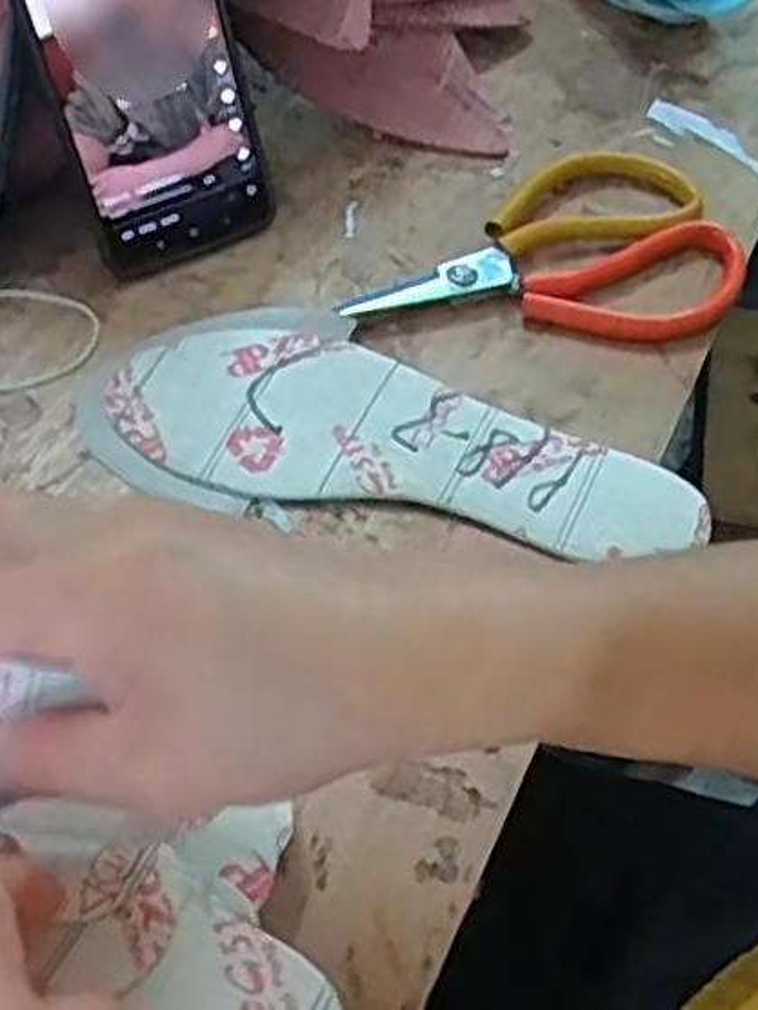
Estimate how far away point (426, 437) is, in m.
0.440
